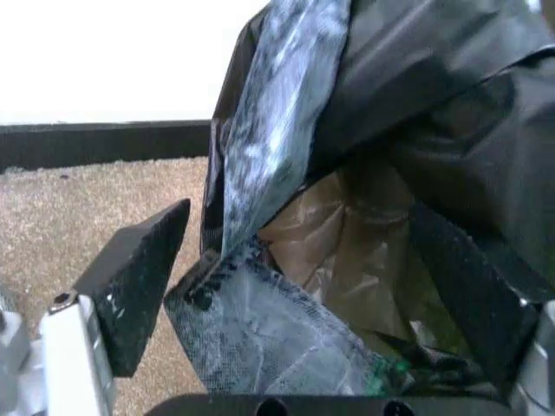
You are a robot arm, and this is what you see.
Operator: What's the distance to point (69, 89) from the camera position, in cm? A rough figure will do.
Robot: 38
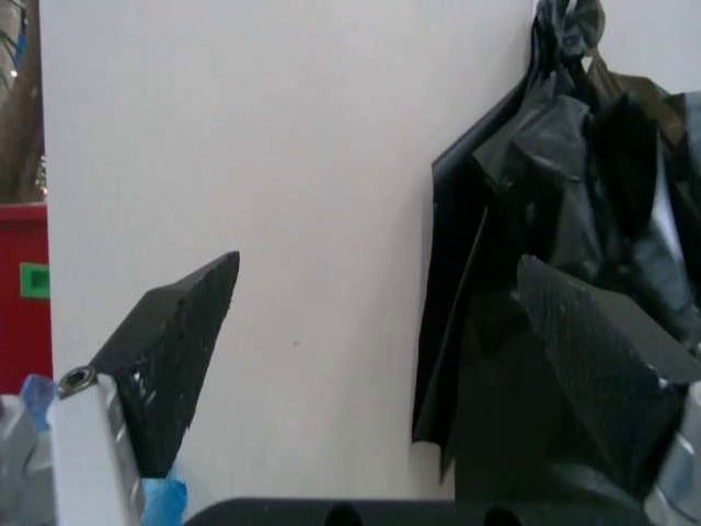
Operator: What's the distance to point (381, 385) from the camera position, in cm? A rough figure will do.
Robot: 48
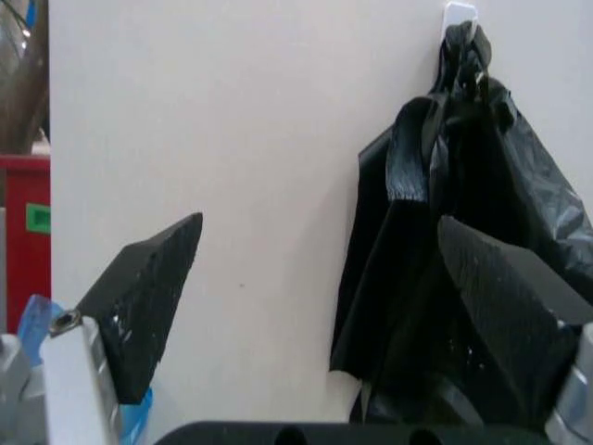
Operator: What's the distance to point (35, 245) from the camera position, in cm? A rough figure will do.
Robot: 62
